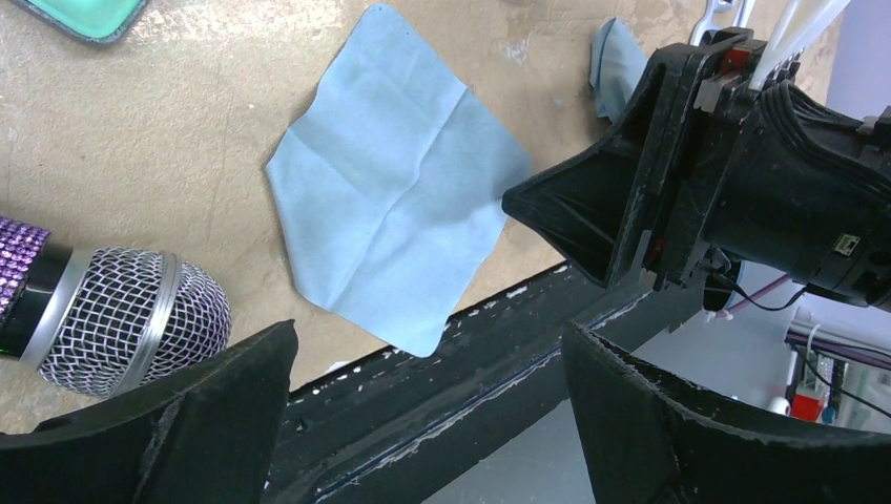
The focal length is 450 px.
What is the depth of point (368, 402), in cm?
24.4
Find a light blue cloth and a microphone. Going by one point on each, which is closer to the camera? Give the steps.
Light blue cloth: pixel (394, 167), depth ≈ 22.2 cm
Microphone: pixel (116, 317), depth ≈ 12.7 cm
Depths: 12.7 < 22.2
Closer: microphone
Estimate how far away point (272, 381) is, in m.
0.13
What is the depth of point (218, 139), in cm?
17.3
